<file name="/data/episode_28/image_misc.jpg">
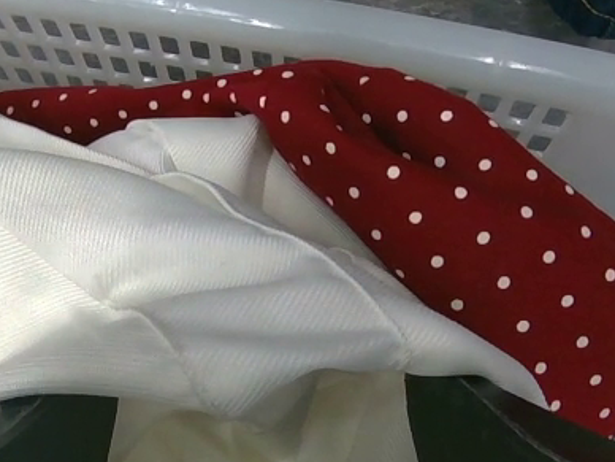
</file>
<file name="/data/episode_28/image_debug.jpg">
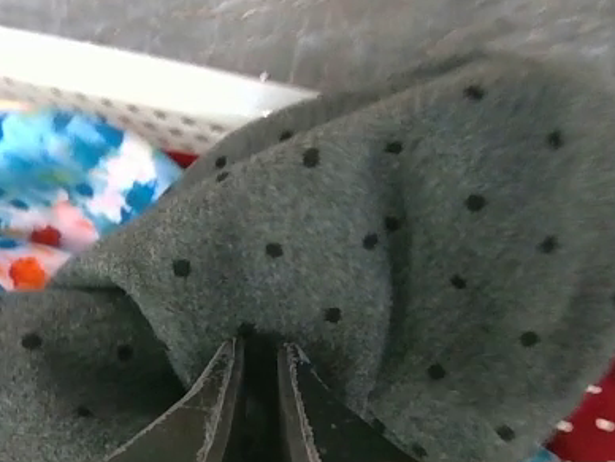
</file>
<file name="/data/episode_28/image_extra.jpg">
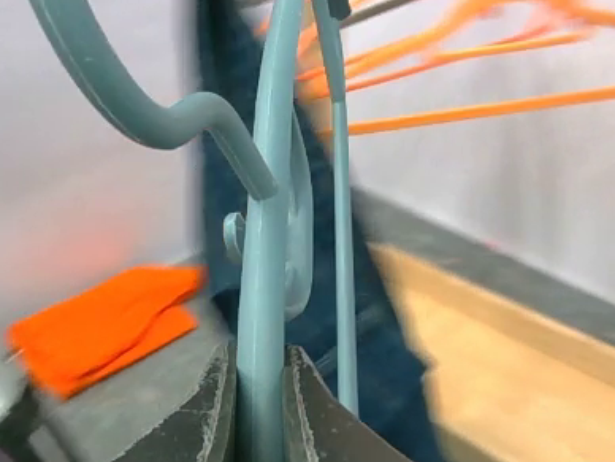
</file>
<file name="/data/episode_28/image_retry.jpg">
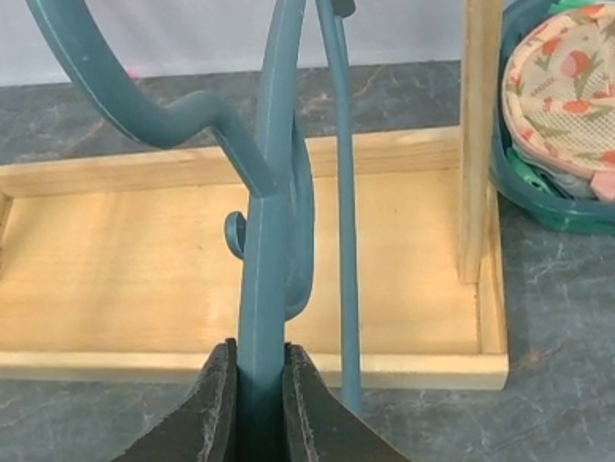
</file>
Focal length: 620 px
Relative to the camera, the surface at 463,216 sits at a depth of 0.48 meters.
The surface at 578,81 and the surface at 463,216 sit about 0.16 meters from each other.
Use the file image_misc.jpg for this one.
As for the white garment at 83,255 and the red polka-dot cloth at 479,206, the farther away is the red polka-dot cloth.
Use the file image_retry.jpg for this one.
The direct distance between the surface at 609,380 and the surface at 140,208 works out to 0.49 meters.
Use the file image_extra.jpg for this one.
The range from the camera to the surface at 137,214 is 1.07 meters.
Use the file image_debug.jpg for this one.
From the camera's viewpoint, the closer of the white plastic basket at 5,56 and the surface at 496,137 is the surface at 496,137.
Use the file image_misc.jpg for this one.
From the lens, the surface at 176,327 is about 0.11 meters away.
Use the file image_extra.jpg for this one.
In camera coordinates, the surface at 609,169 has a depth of 0.86 meters.
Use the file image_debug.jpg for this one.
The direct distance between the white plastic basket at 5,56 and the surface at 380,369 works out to 0.16 meters.
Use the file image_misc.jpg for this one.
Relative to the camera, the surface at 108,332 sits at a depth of 0.11 meters.
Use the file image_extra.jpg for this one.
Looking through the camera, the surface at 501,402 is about 0.77 meters away.
